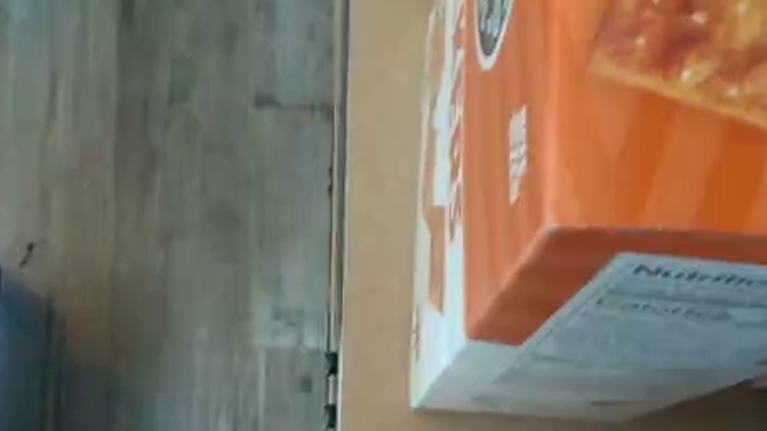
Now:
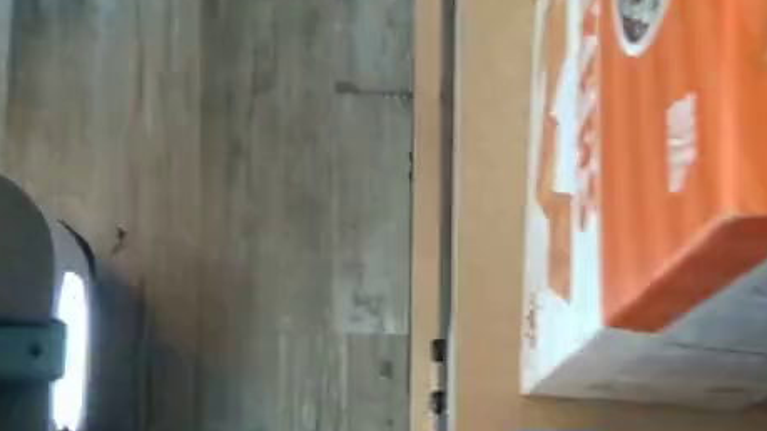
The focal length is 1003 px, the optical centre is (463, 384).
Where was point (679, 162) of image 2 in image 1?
[515, 175]
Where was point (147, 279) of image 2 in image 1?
[57, 293]
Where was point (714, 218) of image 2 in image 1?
[539, 229]
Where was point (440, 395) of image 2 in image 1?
[332, 408]
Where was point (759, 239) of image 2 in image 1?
[582, 252]
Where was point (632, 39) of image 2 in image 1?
[486, 53]
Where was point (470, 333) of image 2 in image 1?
[360, 347]
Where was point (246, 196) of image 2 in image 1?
[161, 208]
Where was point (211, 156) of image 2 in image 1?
[125, 166]
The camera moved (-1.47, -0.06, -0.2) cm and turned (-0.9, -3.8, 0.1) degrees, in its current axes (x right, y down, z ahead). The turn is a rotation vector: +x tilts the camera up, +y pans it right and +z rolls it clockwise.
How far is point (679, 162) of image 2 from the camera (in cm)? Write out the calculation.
Same point in image 1: (515, 175)
Lens distortion: small
Corrected for the turn = (515, 175) rotated by (0.9, 3.8, -0.1) degrees = (582, 157)
Parallax in x = 582 − 679 = -97 px
Pixels from centre = 582 − 463 = 119 px
Depth = (focal length × move right − pixels from centre × move ahead) ÷ parallax = (1003 × (-1.47) − 119 × (-0.2)) ÷ (-97) = (-1474.41 − (-23.8)) ÷ (-97) = -1450.61 ÷ (-97) = 15.0 cm
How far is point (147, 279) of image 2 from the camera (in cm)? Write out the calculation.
Same point in image 1: (57, 293)
Lens distortion: small
Corrected for the turn = (57, 293) rotated by (0.9, 3.8, -0.1) degrees = (132, 280)
Parallax in x = 132 − 147 = -15 px
Pixels from centre = 132 − 463 = -331 px
Depth = (focal length × move right − pixels from centre × move ahead) ÷ parallax = (1003 × (-1.47) − (-331) × (-0.2)) ÷ (-15) = (-1474.41 − 66.2) ÷ (-15) = -1540.61 ÷ (-15) = 102.7 cm
